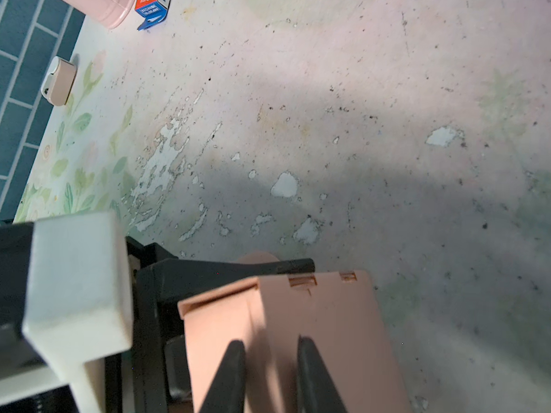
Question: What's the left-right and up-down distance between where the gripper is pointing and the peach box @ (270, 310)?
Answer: right by 2 millimetres; up by 9 millimetres

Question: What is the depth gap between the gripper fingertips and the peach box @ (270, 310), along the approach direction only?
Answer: around 8 millimetres

